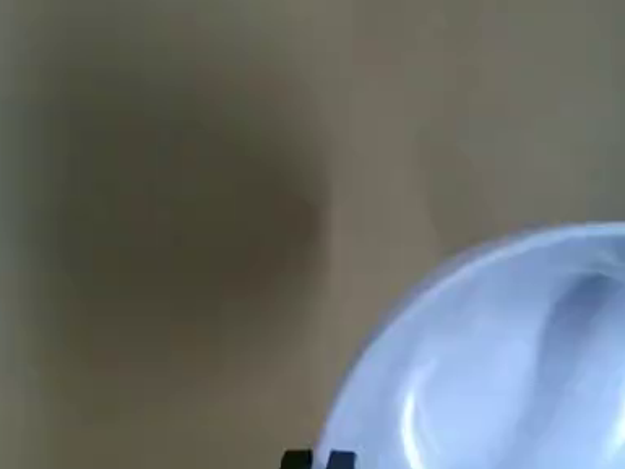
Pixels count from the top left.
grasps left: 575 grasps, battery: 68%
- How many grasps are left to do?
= There are 575 grasps left.
- Length of the straight line joining the spot at pixel (52,349) and the spot at pixel (77,130)? Report lengths in cm.
= 9.1
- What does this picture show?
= A blurry close view of part of a glossy pale bowl or dish against a plain tan-brown surface, with small black gripper tips at the bottom edge.
- i need the depth for the bowl at (596,403)
Report lengths in cm.
= 17.8
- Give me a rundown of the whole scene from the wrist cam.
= A shiny, whitish round dish, probably a bowl, fills the lower right corner and is cut off by the frame. The rest is a plain brownish surface with a soft dark shadow on the left. Two small black tips, likely the gripper's, poke in at the bottom edge.
- Estimate depth: the spot at pixel (281,156). Report lengths in cm.
= 26.5
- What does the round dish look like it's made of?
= It looks like glazed ceramic or glossy plastic.
